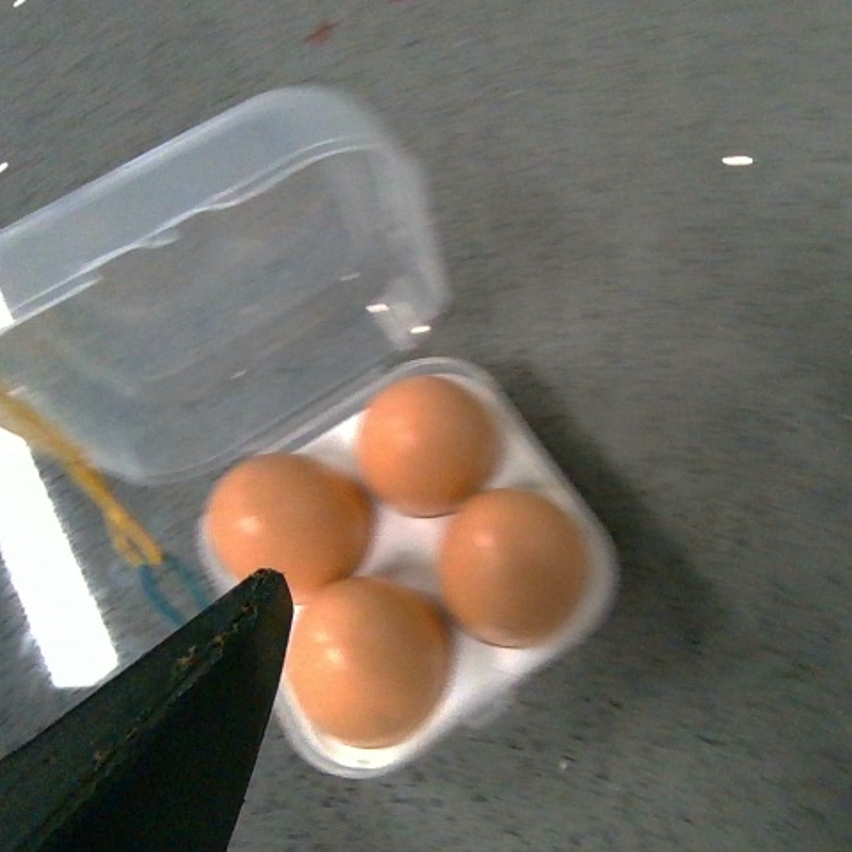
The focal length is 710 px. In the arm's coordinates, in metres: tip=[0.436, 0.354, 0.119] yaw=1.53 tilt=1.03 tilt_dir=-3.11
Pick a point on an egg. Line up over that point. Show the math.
Egg: pixel (370, 643)
Where the gripper would land: (574, 715)
Offset right in the image ≈ -0.050 m
Offset up in the image ≈ 0.011 m
Image right, in the arm's axes = (cos(yaw), sin(yaw)) = (cos(1.53), sin(1.53)) = (0.041, 0.999)
Image up, in the arm's axes = (-sin(yaw), cos(yaw)) = (-0.999, 0.041)
Move = offset right × image right + offset up × image up = -0.050 × (0.041, 0.999) + 0.011 × (-0.999, 0.041) = (-0.013, -0.049) m
Target = tip + move = (0.436, 0.354) + (-0.013, -0.049) = (0.423, 0.305) m
Length of the move = √((-0.013)² + (-0.049)²) = 0.051 m
Lined up before the move (within 0.02 m)? 0.051 ≥ 0.02, so no
